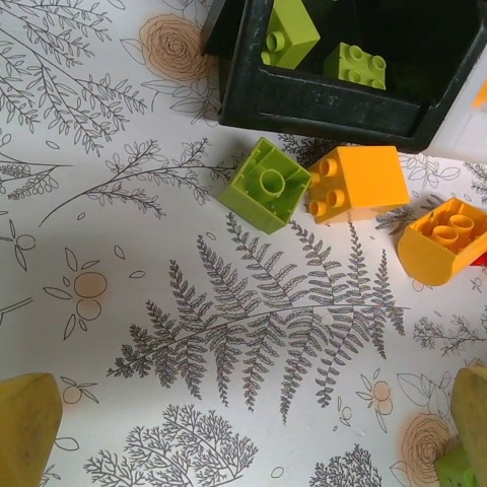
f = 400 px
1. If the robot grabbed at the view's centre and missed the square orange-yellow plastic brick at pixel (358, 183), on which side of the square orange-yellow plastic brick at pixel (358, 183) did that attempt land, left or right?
left
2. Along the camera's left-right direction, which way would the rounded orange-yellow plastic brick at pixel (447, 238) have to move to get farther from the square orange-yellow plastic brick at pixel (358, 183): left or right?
right
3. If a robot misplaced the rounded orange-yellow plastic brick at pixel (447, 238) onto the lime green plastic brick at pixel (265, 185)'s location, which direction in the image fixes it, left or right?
right
